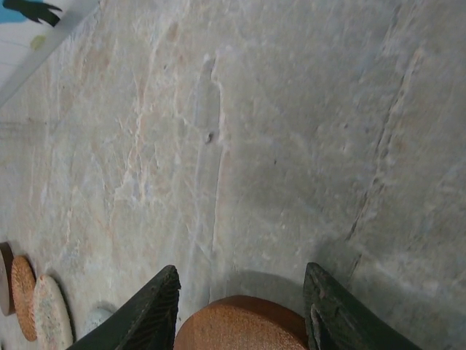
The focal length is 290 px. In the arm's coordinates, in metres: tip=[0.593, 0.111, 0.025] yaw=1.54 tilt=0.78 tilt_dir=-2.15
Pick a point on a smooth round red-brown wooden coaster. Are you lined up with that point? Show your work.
Smooth round red-brown wooden coaster: pixel (240, 324)
Going straight down, the gripper lands at: (270, 264)
Gap right in the image ≈ -0.005 m
Gap up in the image ≈ -0.021 m
Image right, in the arm's axes = (cos(yaw), sin(yaw)) = (cos(1.54), sin(1.54)) = (0.031, 1.000)
Image up, in the arm's axes = (-sin(yaw), cos(yaw)) = (-1.000, 0.031)
Move = gap right * image right + gap up * image up = -0.005 * (0.031, 1.000) + (-0.021) * (-1.000, 0.031) = (0.021, -0.006) m
Goal = tip + move = (0.593, 0.111) + (0.021, -0.006) = (0.614, 0.105) m
Distance to move = sqrt(0.021^2 + (-0.006)^2) = 0.022 m
Lined up (within 0.02 m)? 0.022 >= 0.02, so no
